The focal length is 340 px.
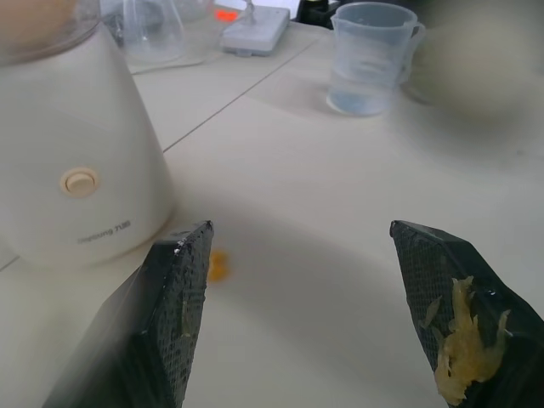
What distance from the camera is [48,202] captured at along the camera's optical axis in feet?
0.716

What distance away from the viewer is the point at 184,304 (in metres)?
0.073

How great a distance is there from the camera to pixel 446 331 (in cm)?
7.0

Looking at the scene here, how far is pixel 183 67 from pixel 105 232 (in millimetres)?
359

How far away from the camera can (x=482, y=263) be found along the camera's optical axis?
7.0 centimetres

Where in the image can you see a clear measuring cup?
(370, 55)

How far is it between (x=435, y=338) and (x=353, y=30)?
373 mm

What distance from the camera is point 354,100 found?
1.399 feet

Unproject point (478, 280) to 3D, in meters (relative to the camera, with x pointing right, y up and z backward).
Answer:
(0.041, -0.015, -0.065)

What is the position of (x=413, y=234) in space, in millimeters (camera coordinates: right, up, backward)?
(39, -8, -90)

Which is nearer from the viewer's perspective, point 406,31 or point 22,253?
point 22,253

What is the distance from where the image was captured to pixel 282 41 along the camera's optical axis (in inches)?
23.99

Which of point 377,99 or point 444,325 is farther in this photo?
point 377,99

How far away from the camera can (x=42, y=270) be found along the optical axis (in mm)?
259

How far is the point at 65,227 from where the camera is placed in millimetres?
233

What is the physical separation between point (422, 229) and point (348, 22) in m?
0.345

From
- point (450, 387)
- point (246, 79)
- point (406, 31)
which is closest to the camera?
point (450, 387)

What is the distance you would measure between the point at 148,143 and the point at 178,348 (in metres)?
0.217
